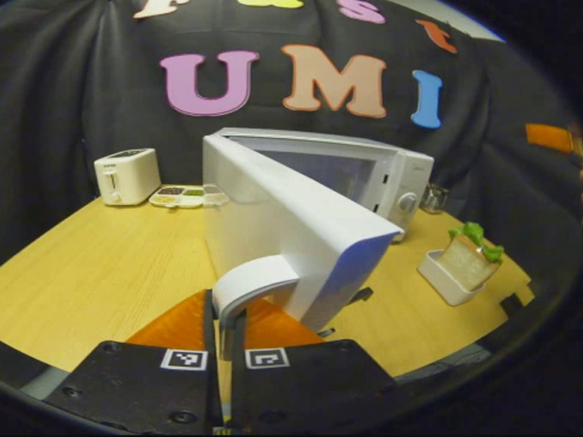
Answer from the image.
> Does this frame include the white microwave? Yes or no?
Yes
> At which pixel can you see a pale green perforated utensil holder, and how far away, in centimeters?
This image doesn't seem to have a pale green perforated utensil holder in it.
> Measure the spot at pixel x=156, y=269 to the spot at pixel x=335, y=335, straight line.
Roughly 30.2 centimetres
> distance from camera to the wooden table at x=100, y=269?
Roughly 30.8 centimetres
